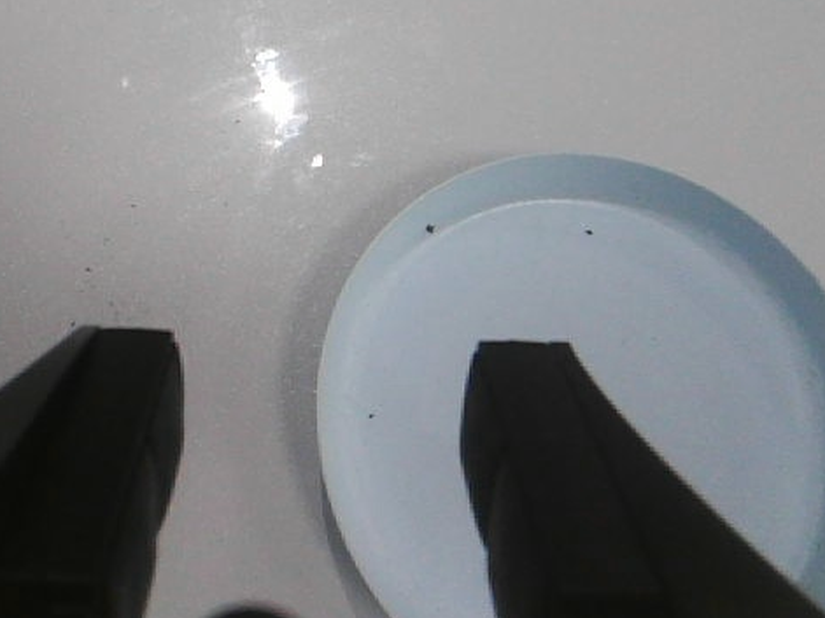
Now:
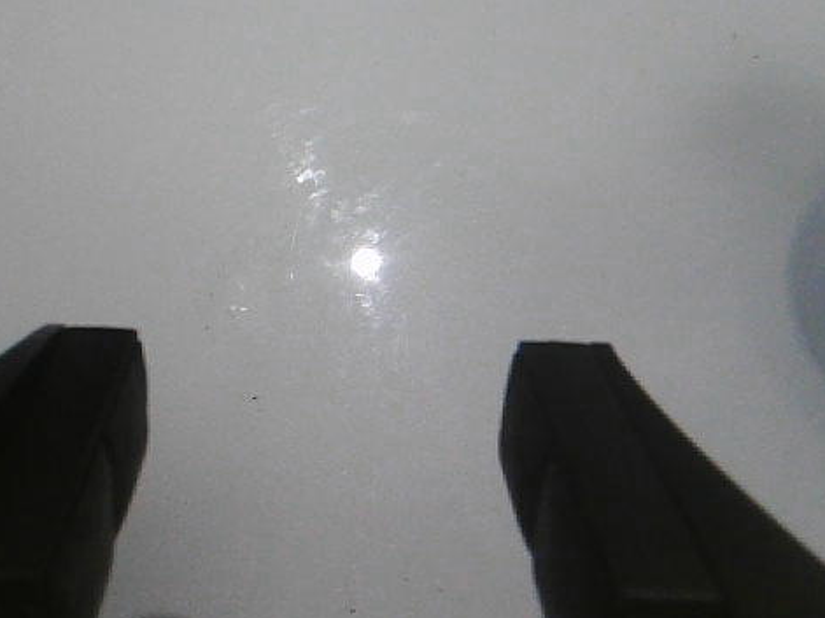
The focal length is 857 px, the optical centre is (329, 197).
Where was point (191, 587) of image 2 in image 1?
out of view
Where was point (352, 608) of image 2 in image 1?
out of view
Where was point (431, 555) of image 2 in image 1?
out of view
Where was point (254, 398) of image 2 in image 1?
hidden
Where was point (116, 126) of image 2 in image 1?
out of view
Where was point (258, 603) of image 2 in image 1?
out of view
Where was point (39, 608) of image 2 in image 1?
on the gripper
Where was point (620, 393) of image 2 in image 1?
on the gripper
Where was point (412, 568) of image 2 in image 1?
out of view
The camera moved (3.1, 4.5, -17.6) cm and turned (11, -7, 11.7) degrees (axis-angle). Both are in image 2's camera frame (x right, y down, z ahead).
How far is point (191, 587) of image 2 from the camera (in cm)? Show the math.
Same point in image 1: out of view, so can't triangulate
Estimated depth ≈ 41.0 cm
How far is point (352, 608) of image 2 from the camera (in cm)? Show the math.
Same point in image 1: out of view, so can't triangulate
Estimated depth ≈ 39.1 cm
